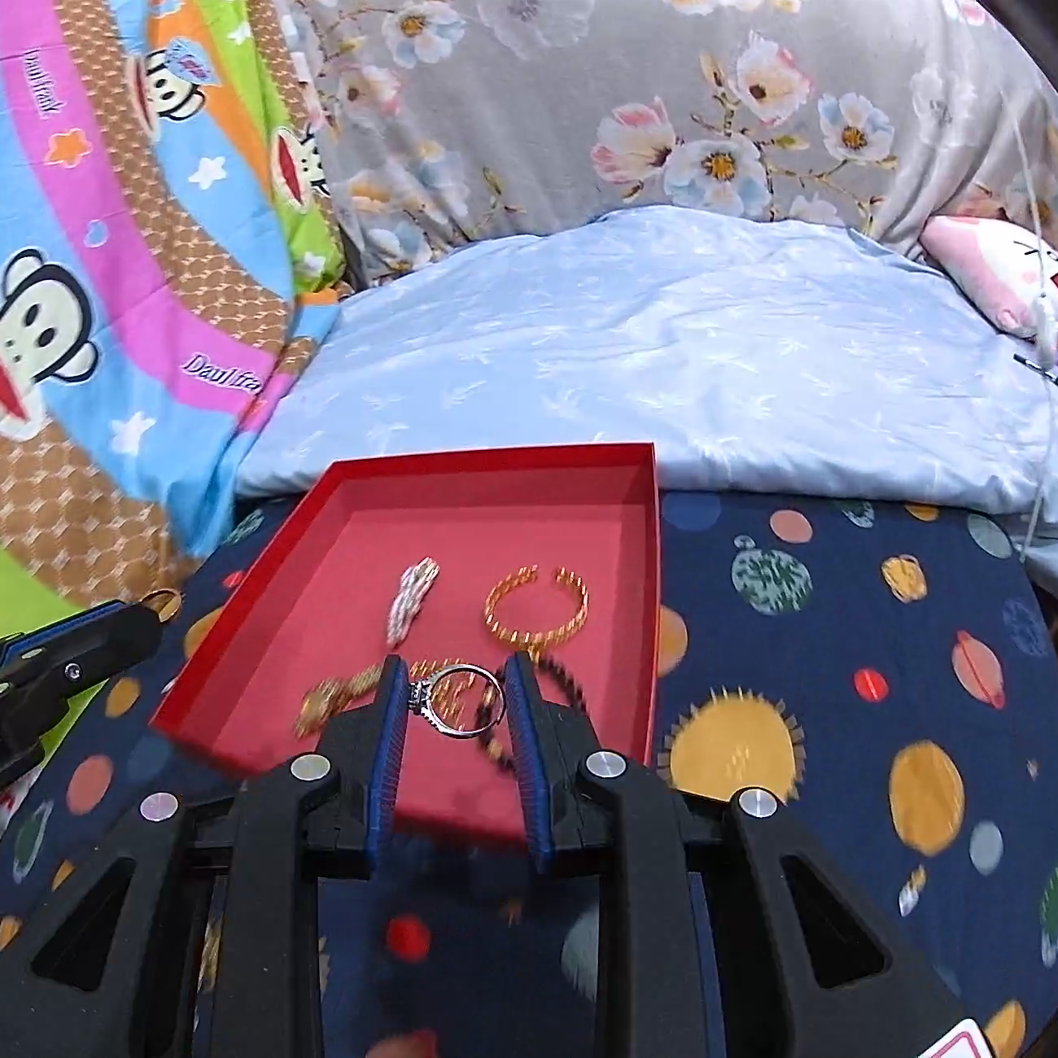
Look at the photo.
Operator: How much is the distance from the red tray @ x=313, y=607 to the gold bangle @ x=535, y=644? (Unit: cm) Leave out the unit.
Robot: 15.8
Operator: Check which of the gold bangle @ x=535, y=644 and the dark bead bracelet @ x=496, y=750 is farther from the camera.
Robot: gold bangle
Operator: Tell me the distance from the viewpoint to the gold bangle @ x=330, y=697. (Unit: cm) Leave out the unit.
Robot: 25.5
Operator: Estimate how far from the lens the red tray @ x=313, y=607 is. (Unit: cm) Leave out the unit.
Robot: 33.5
